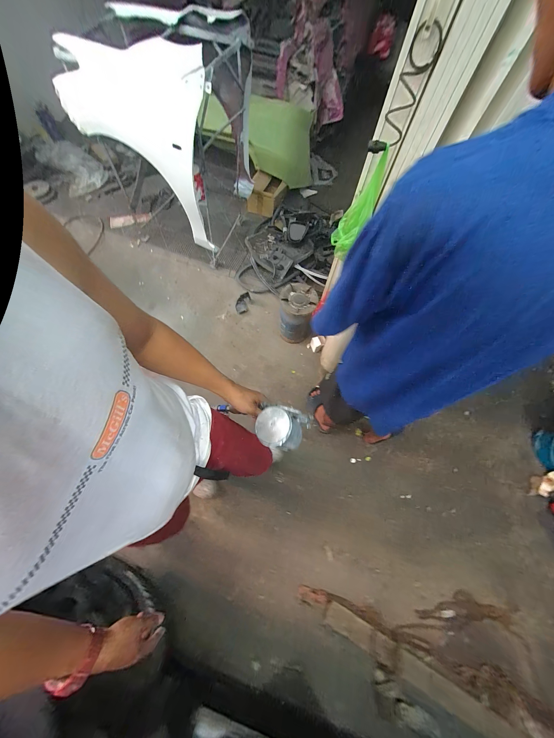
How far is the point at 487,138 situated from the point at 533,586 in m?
1.908

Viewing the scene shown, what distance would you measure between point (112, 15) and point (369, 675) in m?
3.262

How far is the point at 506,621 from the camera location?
3.805 ft

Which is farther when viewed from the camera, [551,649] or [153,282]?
[153,282]

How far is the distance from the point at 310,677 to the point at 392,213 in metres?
1.675

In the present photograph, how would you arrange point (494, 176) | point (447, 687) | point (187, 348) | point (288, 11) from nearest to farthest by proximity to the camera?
point (494, 176), point (187, 348), point (447, 687), point (288, 11)

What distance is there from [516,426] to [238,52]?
246.5 cm

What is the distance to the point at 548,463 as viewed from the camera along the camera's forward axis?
4.485ft

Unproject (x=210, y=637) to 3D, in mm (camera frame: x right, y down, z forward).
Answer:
(-286, 1161, 1062)

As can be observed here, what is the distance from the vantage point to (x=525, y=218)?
276mm

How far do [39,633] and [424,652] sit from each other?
150.7 centimetres

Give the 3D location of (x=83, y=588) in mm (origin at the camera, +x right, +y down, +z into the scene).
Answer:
(-781, 888, 995)

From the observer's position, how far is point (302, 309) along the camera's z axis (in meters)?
1.363

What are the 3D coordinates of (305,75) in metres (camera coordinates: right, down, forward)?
(0.212, -2.216, 1.852)

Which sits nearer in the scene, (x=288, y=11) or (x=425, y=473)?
(x=425, y=473)

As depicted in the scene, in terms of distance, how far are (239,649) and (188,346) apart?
1370 millimetres

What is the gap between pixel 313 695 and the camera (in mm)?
1016

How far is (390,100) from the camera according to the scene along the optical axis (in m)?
0.738

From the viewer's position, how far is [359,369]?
69.6cm

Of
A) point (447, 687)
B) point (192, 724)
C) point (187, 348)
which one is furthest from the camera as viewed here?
point (447, 687)

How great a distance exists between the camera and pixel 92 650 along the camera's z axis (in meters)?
0.398

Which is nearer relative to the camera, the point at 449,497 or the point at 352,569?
the point at 352,569

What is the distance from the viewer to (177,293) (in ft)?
5.807
